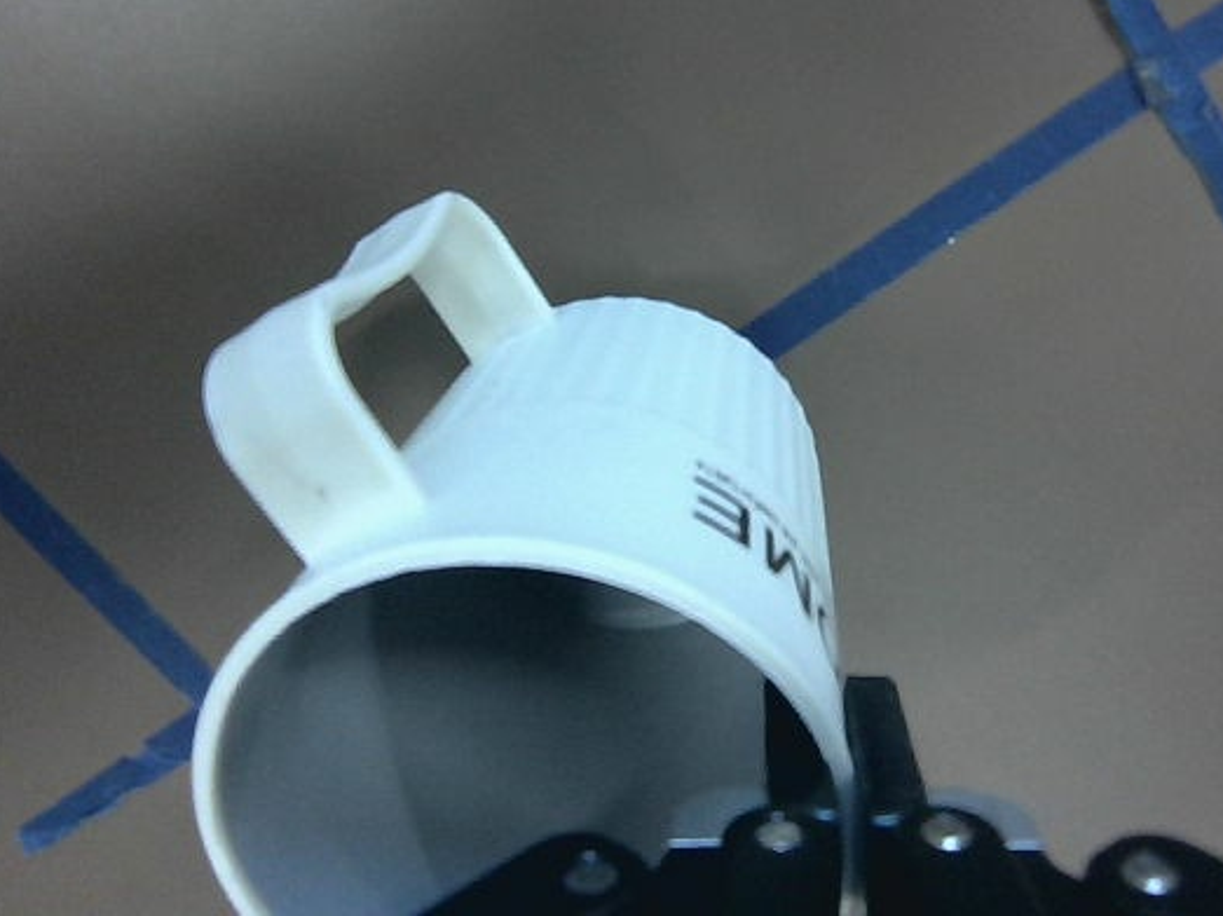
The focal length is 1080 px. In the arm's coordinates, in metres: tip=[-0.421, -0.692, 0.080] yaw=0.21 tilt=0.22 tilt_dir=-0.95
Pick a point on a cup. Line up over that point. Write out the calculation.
Cup: pixel (551, 495)
Spot straight below the gripper: (768, 524)
Error right in the image ≈ -0.036 m
Error up in the image ≈ 0.049 m
Image right, in the arm's axes = (cos(yaw), sin(yaw)) = (cos(0.21), sin(0.21)) = (0.978, 0.208)
Image up, in the arm's axes = (-sin(yaw), cos(yaw)) = (-0.208, 0.978)
Move = error right × image right + error up × image up = -0.036 × (0.978, 0.208) + 0.049 × (-0.208, 0.978) = (-0.045, 0.040) m
New position = tip + move = (-0.421, -0.692) + (-0.045, 0.040) = (-0.466, -0.652) m
Length of the move = √((-0.045)² + 0.040²) = 0.060 m
Lined up already (within 0.02 m)? 0.060 ≥ 0.02, so no
